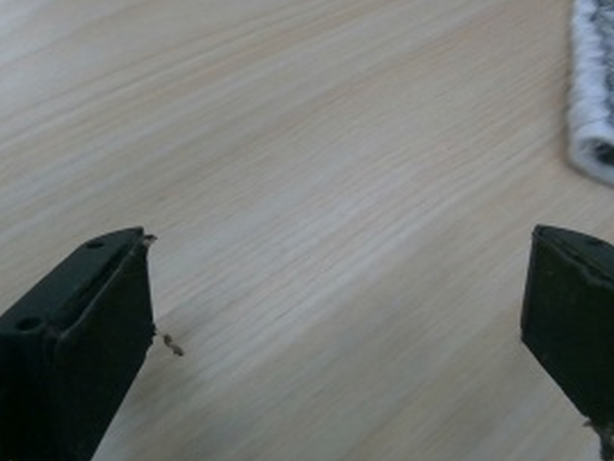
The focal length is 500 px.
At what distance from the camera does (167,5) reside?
0.160 m

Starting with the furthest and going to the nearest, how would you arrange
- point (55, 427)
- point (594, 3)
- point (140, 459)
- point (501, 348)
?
point (594, 3), point (501, 348), point (140, 459), point (55, 427)

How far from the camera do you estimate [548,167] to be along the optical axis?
0.485 ft

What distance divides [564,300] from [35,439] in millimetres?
82

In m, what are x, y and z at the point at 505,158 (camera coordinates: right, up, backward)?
(0.059, 0.021, -0.147)

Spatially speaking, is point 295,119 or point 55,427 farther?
point 295,119

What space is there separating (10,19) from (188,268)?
4.02 inches

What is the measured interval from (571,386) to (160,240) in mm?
92

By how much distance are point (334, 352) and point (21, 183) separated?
0.293ft

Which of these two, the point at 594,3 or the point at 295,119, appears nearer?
the point at 295,119

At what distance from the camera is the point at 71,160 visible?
0.424ft

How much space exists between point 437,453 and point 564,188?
85 mm

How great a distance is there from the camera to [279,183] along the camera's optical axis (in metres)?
0.134

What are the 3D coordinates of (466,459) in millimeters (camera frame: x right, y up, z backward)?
(34, -49, -108)

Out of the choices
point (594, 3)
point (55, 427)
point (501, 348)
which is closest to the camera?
point (55, 427)

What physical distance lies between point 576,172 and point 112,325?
136 mm

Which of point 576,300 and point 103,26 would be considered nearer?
point 576,300

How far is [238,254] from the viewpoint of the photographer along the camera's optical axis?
123mm

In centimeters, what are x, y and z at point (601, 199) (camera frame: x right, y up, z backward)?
(8.6, 0.9, -14.5)

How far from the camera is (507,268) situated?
5.14 inches

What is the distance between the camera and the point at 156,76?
0.146 meters

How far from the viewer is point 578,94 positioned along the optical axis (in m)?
0.152

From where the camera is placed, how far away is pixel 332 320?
4.66 inches
